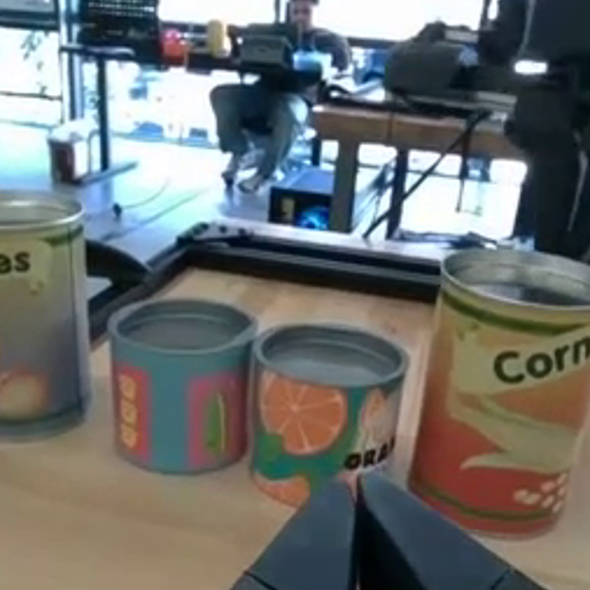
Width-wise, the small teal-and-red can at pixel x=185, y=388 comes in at fifty-five millimetres.
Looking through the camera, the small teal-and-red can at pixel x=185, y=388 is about three hundred six millimetres away.
